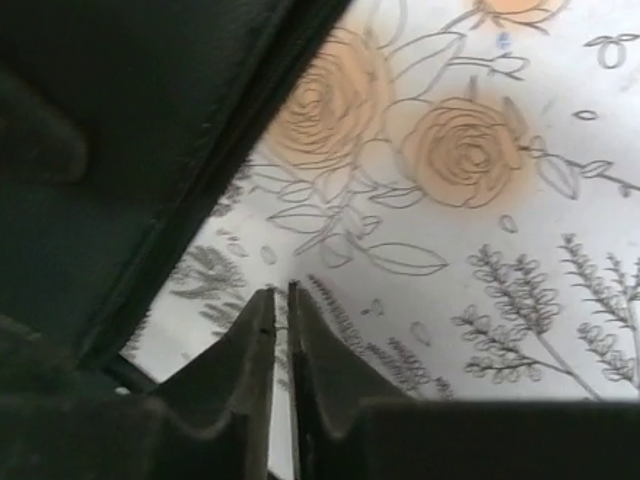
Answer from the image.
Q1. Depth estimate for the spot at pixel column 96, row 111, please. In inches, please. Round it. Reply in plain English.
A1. The distance from the camera to the spot at pixel column 96, row 111 is 6 inches.

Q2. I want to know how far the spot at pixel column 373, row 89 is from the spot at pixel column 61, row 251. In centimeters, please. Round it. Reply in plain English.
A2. The spot at pixel column 373, row 89 and the spot at pixel column 61, row 251 are 10 centimeters apart.

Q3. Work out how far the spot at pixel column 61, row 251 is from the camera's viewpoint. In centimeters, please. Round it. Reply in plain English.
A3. The spot at pixel column 61, row 251 has a depth from the camera of 16 centimeters.

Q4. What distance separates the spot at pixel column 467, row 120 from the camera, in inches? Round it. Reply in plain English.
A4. Looking through the camera, the spot at pixel column 467, row 120 is about 5 inches away.

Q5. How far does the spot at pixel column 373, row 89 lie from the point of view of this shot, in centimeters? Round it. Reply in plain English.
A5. From where the picture was taken, the spot at pixel column 373, row 89 is about 15 centimeters away.

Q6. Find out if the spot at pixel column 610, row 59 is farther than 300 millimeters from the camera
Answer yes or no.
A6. No.

